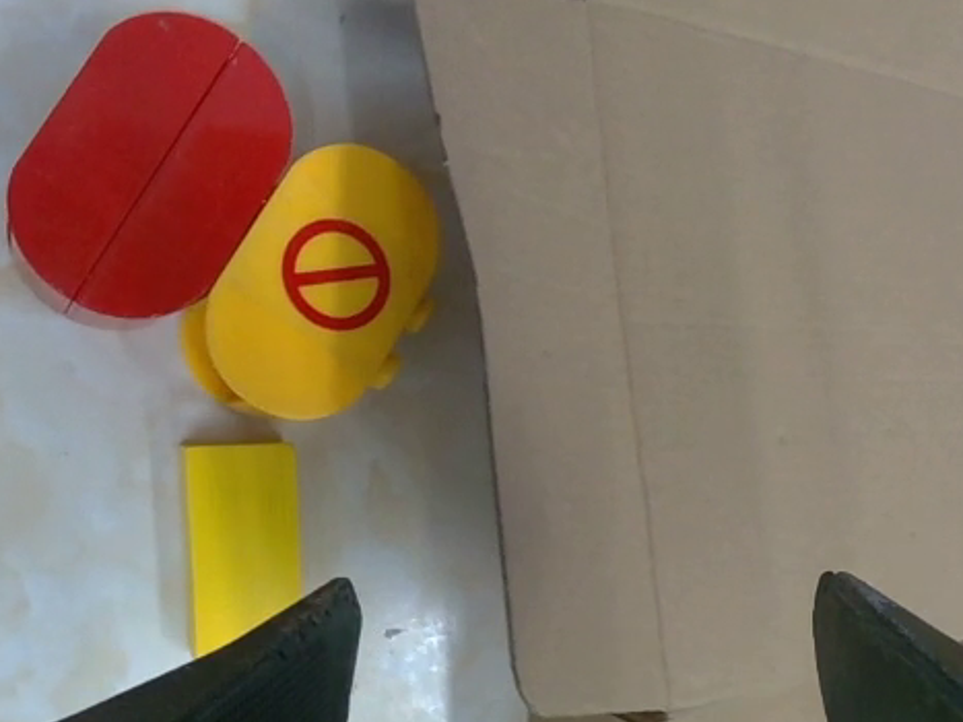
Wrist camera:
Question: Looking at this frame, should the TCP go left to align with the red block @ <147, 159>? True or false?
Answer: True

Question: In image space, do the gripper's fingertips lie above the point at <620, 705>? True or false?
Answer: True

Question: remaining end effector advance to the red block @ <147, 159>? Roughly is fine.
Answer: 8 cm

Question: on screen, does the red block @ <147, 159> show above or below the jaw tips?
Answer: Above

